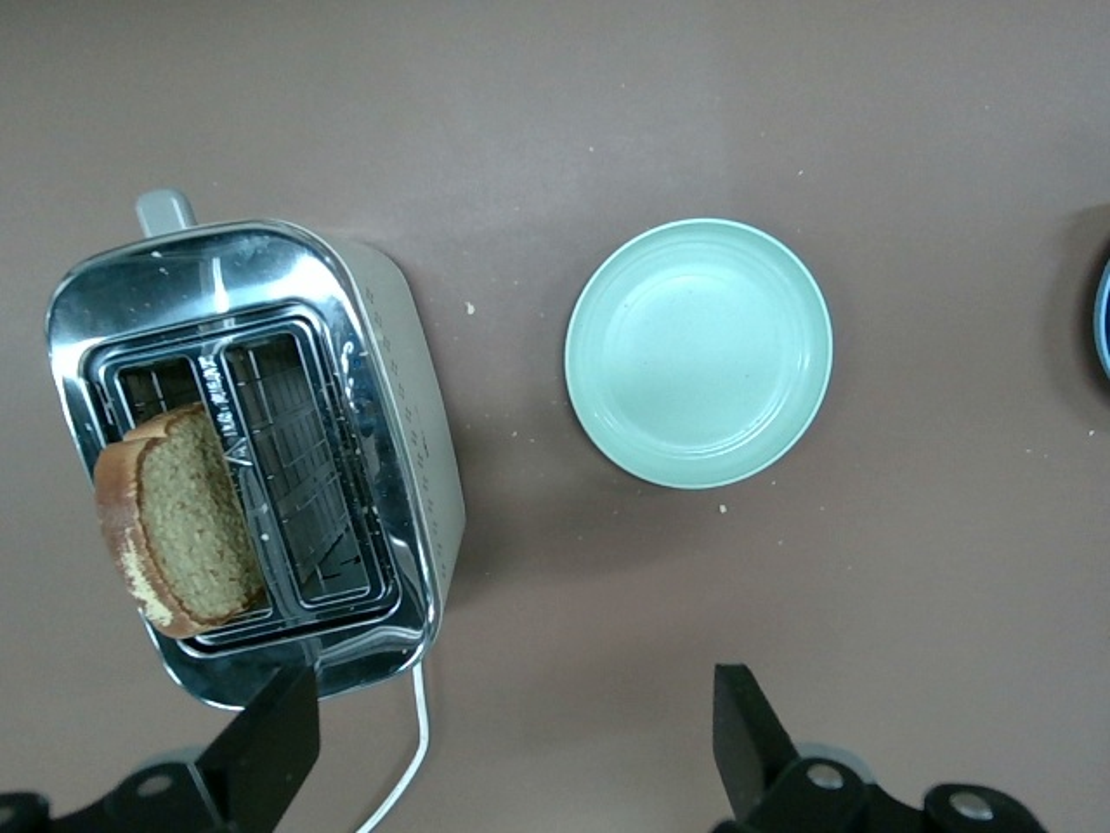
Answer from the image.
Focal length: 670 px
Q: Roughly where is the toaster relative to the camera, in cm? Use x right, y forward, z up for the axes and give x, y, z.
A: (-13.3, 31.8, 4.7)
